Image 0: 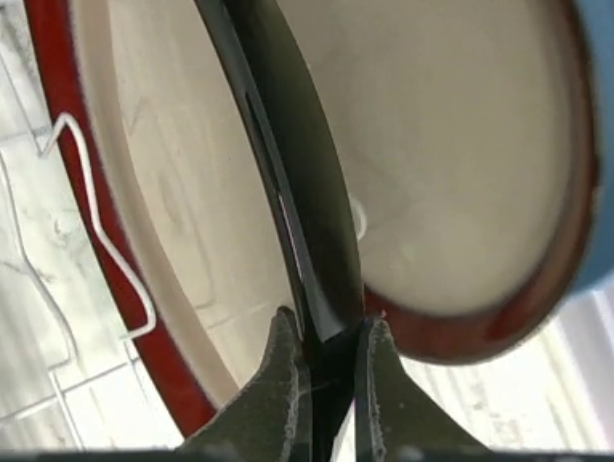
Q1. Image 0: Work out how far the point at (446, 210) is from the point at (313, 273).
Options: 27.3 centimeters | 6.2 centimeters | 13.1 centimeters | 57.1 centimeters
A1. 13.1 centimeters

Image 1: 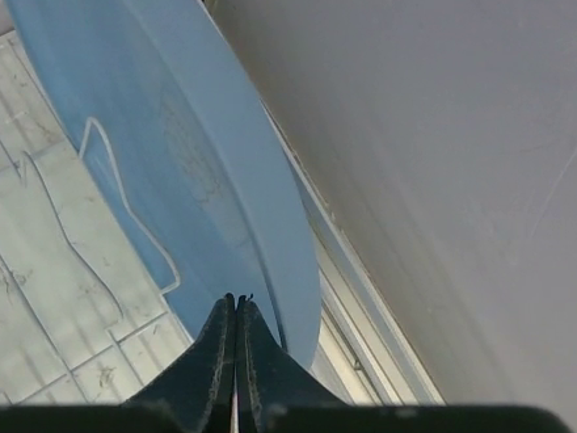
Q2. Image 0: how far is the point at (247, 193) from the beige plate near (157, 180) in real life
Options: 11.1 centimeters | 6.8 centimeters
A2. 6.8 centimeters

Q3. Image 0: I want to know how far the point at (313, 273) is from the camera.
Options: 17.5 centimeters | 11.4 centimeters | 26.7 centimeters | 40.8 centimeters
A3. 11.4 centimeters

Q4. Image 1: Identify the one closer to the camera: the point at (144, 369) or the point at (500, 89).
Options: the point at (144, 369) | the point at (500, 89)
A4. the point at (500, 89)

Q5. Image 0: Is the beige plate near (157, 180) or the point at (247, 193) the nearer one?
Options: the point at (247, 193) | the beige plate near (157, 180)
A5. the point at (247, 193)

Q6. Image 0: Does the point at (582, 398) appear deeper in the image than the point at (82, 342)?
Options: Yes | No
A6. Yes

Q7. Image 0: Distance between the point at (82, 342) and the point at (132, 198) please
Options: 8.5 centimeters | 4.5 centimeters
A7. 8.5 centimeters

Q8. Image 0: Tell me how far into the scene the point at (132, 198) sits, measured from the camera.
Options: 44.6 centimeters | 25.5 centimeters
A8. 25.5 centimeters

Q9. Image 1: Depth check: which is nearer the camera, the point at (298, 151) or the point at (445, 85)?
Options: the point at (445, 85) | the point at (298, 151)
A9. the point at (445, 85)

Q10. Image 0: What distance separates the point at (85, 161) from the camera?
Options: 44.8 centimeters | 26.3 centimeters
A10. 26.3 centimeters

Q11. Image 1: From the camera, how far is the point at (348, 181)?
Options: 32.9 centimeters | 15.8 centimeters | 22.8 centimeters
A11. 32.9 centimeters

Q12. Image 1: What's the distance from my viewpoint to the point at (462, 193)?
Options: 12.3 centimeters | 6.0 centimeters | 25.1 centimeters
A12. 25.1 centimeters

